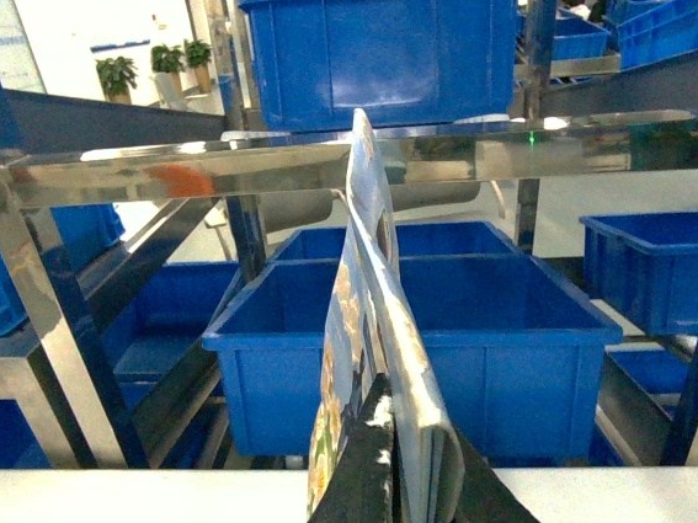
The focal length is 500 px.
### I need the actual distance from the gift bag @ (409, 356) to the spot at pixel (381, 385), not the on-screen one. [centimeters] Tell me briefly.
They're about 1.0 cm apart.

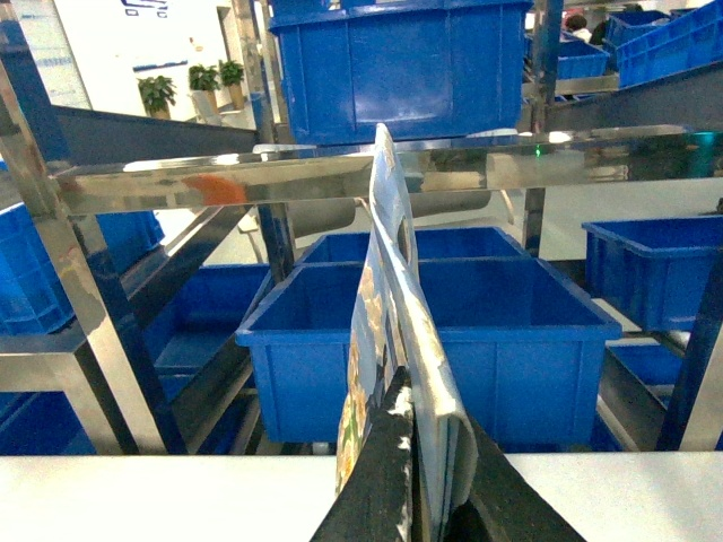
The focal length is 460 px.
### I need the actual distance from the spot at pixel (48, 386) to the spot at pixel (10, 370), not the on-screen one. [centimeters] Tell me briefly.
They're about 4.4 cm apart.

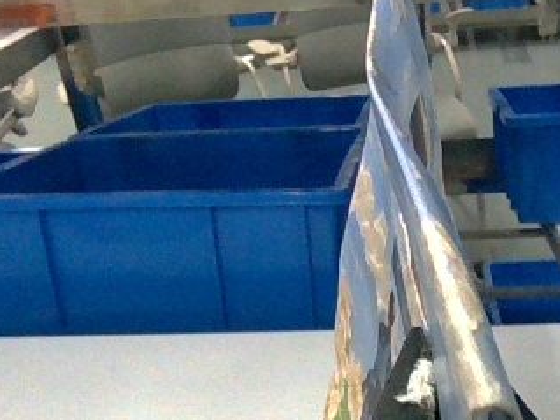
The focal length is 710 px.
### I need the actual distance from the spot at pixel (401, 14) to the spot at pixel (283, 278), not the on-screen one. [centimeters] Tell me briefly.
They're about 63.5 cm apart.

